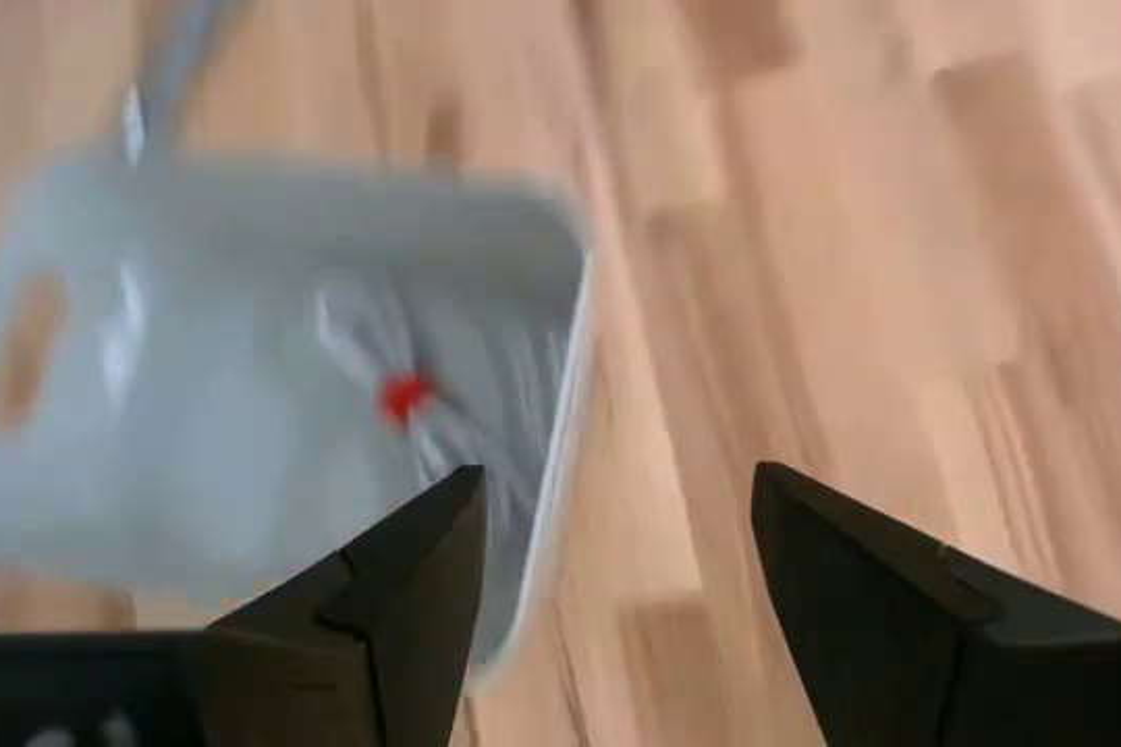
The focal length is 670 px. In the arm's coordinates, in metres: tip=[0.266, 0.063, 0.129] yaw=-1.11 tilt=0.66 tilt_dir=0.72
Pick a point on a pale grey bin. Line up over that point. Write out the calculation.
Pale grey bin: pixel (75, 478)
Spot straight below the gripper: (672, 532)
Error right in the image ≈ -0.254 m
Error up in the image ≈ 0.023 m
Image right, in the arm's axes = (cos(yaw), sin(yaw)) = (cos(-1.11), sin(-1.11)) = (0.445, -0.896)
Image up, in the arm's axes = (-sin(yaw), cos(yaw)) = (0.896, 0.445)
Move = error right · image right + error up · image up = -0.254 · (0.445, -0.896) + 0.023 · (0.896, 0.445) = (-0.092, 0.238) m
New position = tip + move = (0.266, 0.063) + (-0.092, 0.238) = (0.174, 0.301) m
Length of the move = √((-0.092)² + 0.238²) = 0.255 m
Lined up before moving (within 0.02 m)? 0.255 ≥ 0.02, so no
